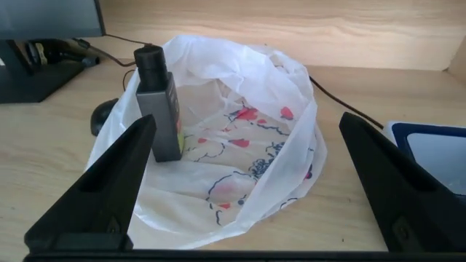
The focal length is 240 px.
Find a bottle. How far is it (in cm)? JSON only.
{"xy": [156, 92], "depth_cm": 26.1}
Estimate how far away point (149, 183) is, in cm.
27.4
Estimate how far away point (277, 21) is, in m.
0.517
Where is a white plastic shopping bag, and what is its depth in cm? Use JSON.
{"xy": [248, 168], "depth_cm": 30.1}
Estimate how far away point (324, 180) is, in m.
0.281
